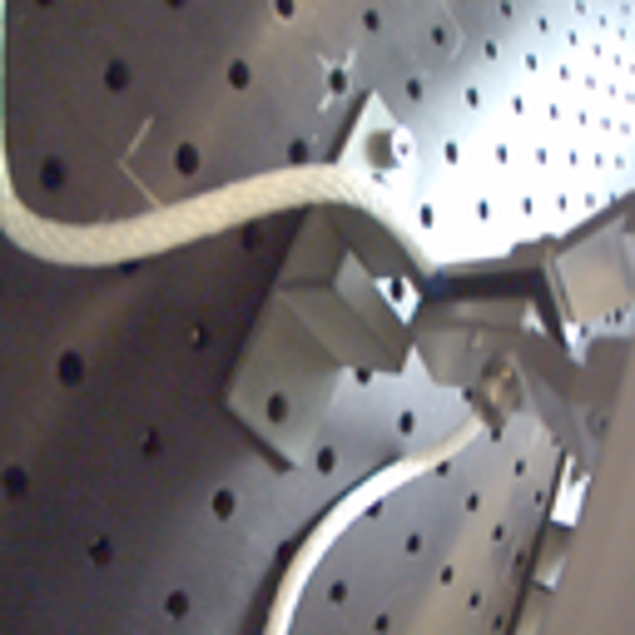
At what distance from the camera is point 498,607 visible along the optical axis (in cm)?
21.6

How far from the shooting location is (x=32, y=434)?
107 millimetres

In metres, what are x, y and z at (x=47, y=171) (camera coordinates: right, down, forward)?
(-0.069, -0.029, 0.117)

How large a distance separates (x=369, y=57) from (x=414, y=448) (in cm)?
10.2

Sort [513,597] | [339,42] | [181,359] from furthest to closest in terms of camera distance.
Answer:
1. [513,597]
2. [339,42]
3. [181,359]

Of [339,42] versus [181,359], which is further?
[339,42]

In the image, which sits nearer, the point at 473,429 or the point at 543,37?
the point at 473,429

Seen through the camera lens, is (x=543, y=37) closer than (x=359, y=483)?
No

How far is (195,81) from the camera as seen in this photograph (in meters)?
0.130

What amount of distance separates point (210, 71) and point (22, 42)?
0.050m

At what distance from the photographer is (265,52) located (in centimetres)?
14.2

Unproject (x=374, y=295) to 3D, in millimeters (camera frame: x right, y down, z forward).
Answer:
(13, -5, 129)

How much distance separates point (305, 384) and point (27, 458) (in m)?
0.076

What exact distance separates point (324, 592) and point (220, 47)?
12.7cm

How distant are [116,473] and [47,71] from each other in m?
0.075

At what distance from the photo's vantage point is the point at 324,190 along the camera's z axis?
12.1 centimetres

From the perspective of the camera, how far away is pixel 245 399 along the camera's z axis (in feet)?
0.447

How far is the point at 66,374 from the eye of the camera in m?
0.120

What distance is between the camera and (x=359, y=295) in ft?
0.414

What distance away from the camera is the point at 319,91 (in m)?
0.153

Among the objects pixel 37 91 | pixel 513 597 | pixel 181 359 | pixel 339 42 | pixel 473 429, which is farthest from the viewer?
pixel 513 597

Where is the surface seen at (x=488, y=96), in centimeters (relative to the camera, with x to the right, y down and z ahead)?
(7.0, -7.1, 20.4)

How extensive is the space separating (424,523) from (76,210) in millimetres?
141
